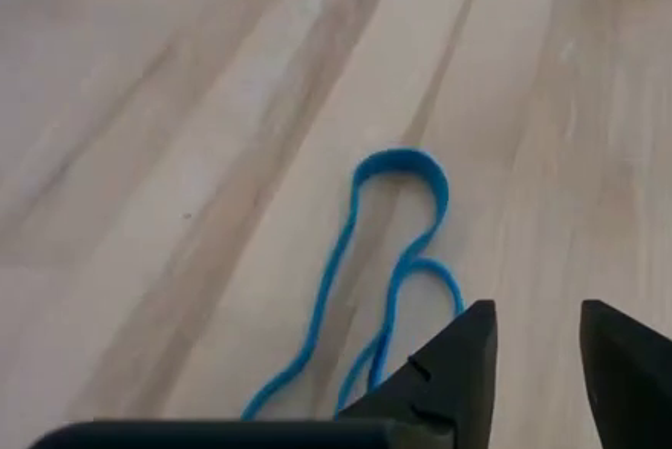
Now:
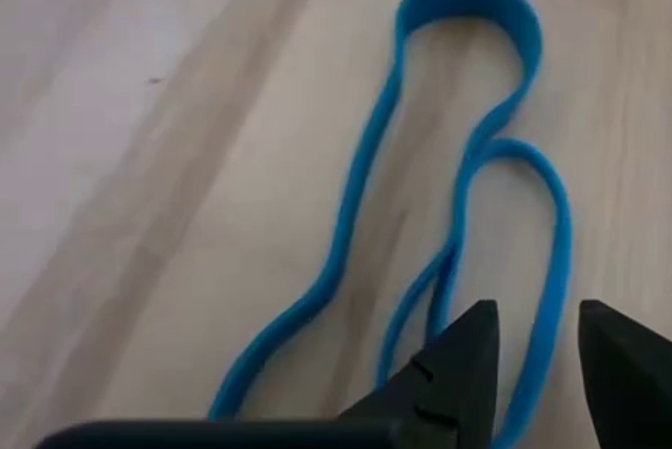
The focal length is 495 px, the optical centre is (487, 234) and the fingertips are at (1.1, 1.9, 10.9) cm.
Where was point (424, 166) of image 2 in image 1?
[369, 274]
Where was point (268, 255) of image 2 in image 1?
[264, 335]
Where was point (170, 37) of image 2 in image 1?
[197, 185]
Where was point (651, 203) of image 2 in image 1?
[519, 300]
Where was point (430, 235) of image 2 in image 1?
[372, 321]
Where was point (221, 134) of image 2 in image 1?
[231, 253]
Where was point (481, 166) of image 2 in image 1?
[408, 273]
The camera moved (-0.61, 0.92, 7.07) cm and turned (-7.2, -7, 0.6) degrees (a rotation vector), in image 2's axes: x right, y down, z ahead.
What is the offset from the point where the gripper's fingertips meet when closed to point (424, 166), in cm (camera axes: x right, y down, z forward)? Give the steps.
Match in image 1: (369, 274)
Lens distortion: small
With the camera's turn undone = (369, 274) rotated by (7.2, 7, -0.6) degrees = (432, 212)
Disparity in y = 212 − 166 = 46 px
Pixels from centre = 212 − 234 = -22 px
Depth = (focal length × move down − pixels from centre × move ahead) ÷ disparity = (495 × 0.92 − (-22) × 7.07) ÷ 46 = (455.4 − (-155.54)) ÷ 46 = 610.94 ÷ 46 = 13.3 cm
Right of the camera = (x − centre x) × depth ÷ focal length = (424 − 487) × 13.3 ÷ 495 = -1.7 cm
Down from the camera = (y − centre y) × depth ÷ focal length = (166 − 234) × 13.3 ÷ 495 = -1.8 cm
From the fingertips = (right, down, depth) − fingertips = (-1.7, -1.8, 13.3) − (1.1, 1.9, 10.9) = (-2.8, -3.7, 2.4) cm
If I closed now, would that point be between the fingertips? no
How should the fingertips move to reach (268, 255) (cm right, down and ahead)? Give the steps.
Match in image 1: (264, 335)
Lens distortion: small
With the camera's turn undone = (264, 335) rotated by (7.2, 7, -0.6) degrees = (337, 270)
Disparity in x = 337 − 268 = 69 px
Pixels from centre = 337 − 487 = -150 px
Depth = (focal length × move right − pixels from centre × move ahead) ÷ disparity = (495 × (-0.61) − (-150) × 7.07) ÷ 69 = (-301.95 − (-1060.5)) ÷ 69 = 758.55 ÷ 69 = 11.0 cm
Right of the camera = (x − centre x) × depth ÷ focal length = (268 − 487) × 11.0 ÷ 495 = -4.9 cm
Down from the camera = (y − centre y) × depth ÷ focal length = (255 − 234) × 11.0 ÷ 495 = 0.5 cm
From the fingertips = (right, down, depth) − fingertips = (-4.9, 0.5, 11.0) − (1.1, 1.9, 10.9) = (-6.0, -1.4, 0.1) cm
If I closed now, would that point be between the fingertips? no
